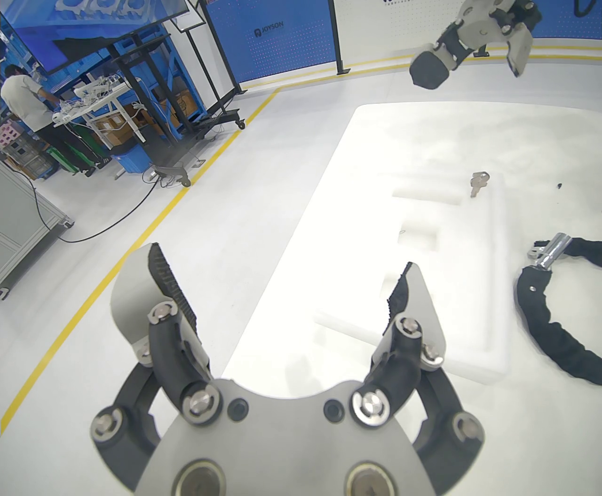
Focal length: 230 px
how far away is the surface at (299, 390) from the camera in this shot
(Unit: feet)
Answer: 0.8 ft.
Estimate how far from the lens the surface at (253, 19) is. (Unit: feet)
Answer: 8.3 ft.
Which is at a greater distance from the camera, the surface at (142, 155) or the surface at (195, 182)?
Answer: The surface at (142, 155).
